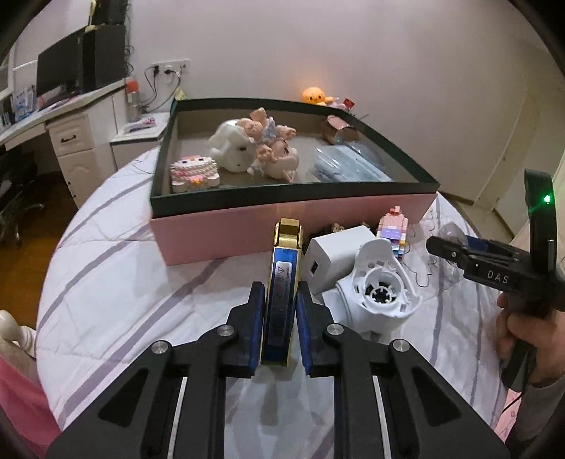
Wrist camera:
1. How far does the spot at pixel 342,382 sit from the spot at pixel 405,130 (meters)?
1.878 meters
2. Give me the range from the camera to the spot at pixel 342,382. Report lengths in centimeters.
4.9 centimeters
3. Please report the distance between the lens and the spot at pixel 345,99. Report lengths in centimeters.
120.0 centimeters
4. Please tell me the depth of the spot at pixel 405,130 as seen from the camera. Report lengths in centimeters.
138.0 centimeters
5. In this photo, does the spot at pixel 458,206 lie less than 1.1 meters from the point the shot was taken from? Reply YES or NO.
NO
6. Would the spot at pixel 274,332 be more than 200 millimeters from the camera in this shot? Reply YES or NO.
NO
